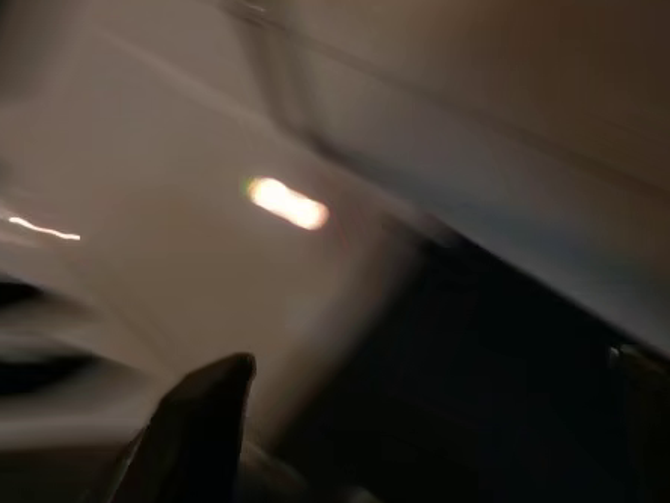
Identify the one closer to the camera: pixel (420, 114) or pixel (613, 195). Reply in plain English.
Of pixel (420, 114) and pixel (613, 195), the camera is closer to pixel (613, 195).

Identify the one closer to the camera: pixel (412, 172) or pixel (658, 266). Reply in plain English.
Of pixel (412, 172) and pixel (658, 266), the camera is closer to pixel (658, 266).

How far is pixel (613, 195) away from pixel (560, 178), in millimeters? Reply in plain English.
distance from pixel (613, 195) to pixel (560, 178) is roughly 72mm

